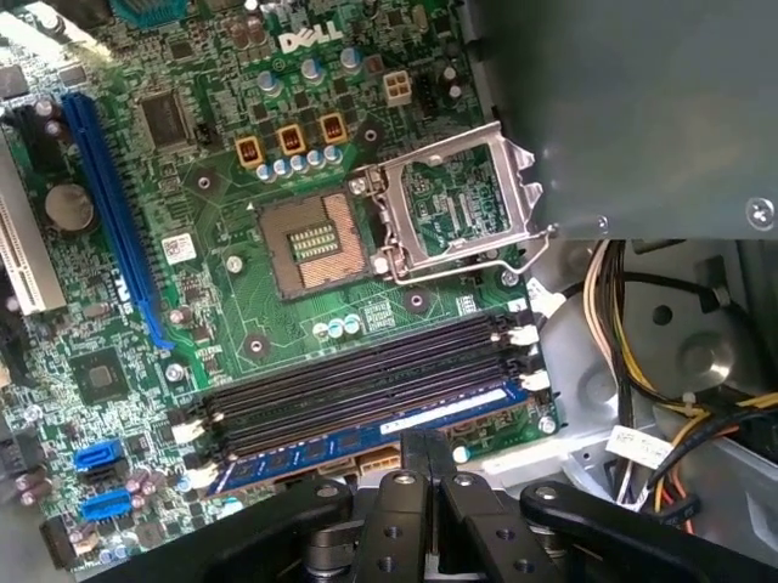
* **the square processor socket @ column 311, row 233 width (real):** 39 millimetres
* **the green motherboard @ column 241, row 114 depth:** 206 millimetres
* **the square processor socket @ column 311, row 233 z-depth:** 212 millimetres
